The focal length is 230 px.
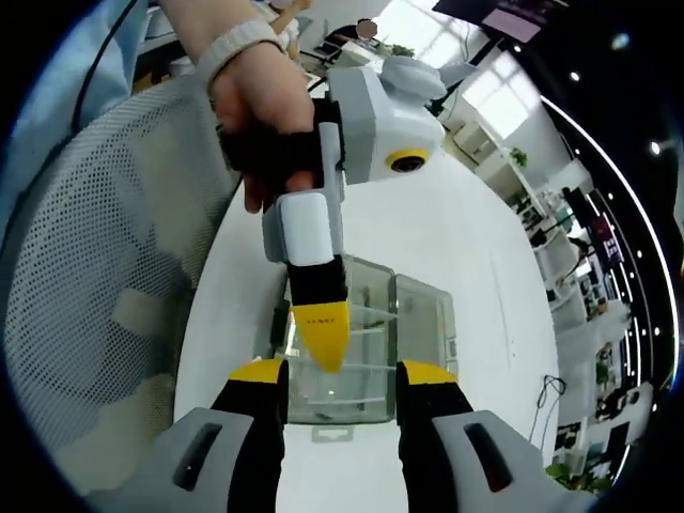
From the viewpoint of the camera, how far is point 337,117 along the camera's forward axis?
0.09 m

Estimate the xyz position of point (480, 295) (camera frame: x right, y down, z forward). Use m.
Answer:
(0.280, 0.069, 0.397)

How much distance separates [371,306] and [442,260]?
0.648 feet

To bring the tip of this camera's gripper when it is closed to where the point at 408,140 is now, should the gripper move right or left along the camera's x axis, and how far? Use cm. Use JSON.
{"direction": "right", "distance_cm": 3.1}

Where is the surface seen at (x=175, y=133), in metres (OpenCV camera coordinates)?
(-0.146, -0.112, 0.132)

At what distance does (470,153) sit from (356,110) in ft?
16.16

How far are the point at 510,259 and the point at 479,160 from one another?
4389 millimetres

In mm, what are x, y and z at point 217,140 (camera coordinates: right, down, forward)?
(-132, -127, 185)

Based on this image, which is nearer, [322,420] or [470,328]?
[322,420]

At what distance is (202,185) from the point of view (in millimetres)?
195

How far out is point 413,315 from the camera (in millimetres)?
257

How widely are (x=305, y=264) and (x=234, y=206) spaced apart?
0.645ft

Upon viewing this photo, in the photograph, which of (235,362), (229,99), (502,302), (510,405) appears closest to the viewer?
(229,99)

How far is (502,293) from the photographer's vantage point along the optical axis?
0.46m

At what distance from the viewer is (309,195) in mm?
89

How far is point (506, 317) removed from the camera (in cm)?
42.1

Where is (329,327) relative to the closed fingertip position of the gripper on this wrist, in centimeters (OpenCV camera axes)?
(-1.1, -2.9, -1.7)

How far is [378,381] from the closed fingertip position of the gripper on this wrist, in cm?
10.3

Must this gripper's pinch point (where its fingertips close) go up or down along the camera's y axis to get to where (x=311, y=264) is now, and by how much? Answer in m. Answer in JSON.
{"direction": "up", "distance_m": 0.061}

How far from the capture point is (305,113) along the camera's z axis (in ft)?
0.30

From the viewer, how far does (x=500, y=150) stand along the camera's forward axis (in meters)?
2.65

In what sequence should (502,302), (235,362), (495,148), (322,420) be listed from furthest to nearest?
(495,148) → (502,302) → (235,362) → (322,420)

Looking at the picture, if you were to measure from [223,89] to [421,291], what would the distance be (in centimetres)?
28.8

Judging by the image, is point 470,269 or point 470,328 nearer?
point 470,328

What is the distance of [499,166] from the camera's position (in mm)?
2659

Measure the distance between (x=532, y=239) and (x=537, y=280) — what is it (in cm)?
301.1
